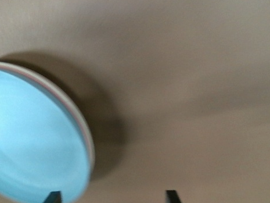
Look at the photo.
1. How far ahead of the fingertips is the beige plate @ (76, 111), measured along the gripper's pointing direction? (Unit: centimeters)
The fingertips would draw even with the beige plate @ (76, 111) after a forward move of 8.5 cm.
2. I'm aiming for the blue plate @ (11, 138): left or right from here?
Relative to my fingers, the blue plate @ (11, 138) is on my left.
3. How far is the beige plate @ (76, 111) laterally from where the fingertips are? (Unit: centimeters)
The off-center distance of the beige plate @ (76, 111) from the gripper centerline is 4.5 cm left.
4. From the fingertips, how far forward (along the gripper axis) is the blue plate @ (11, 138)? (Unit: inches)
Along the tool axis, the blue plate @ (11, 138) sits beyond the tool tip by 4.9 in.
